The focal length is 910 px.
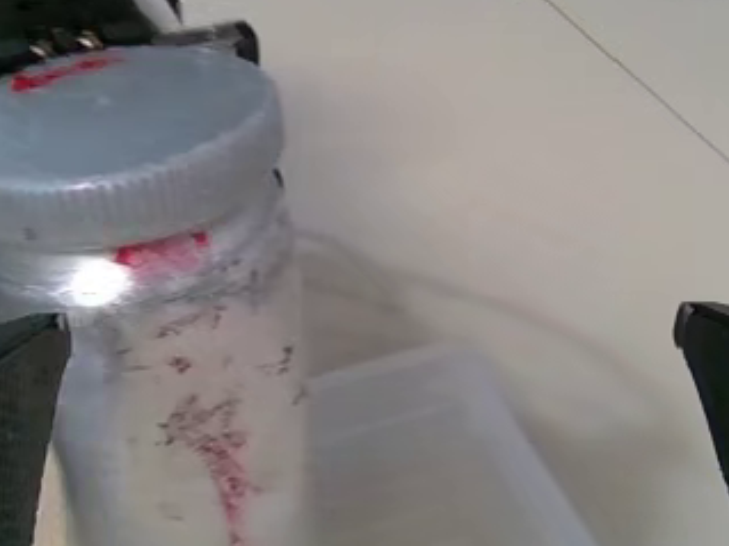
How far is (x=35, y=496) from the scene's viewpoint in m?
0.091

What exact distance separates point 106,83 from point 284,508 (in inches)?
3.11

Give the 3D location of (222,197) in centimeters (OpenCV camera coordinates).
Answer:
(-2.0, -1.1, 12.4)

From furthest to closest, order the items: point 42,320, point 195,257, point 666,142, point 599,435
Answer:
1. point 666,142
2. point 599,435
3. point 195,257
4. point 42,320

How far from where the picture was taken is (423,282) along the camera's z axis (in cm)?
38.3

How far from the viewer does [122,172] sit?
0.379ft

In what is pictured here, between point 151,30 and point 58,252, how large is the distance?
0.106 metres

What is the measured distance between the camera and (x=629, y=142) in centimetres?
46.6

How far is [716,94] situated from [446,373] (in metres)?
0.268

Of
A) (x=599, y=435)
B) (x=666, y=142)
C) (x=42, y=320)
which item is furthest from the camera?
(x=666, y=142)

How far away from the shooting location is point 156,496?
14.5cm

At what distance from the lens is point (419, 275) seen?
0.385 meters

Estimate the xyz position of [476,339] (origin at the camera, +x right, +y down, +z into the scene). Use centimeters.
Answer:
(4.3, 2.5, 35.6)

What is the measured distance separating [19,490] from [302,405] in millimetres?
77

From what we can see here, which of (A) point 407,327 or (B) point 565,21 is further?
(B) point 565,21

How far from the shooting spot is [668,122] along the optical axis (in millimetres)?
479

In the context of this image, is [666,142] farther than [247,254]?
Yes

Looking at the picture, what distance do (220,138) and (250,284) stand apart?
0.075 feet

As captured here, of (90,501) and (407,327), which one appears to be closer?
(90,501)

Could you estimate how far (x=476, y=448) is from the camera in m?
0.308

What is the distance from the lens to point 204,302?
129 mm

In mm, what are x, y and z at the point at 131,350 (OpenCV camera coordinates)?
(-34, 11, 129)

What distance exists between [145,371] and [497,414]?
0.197m
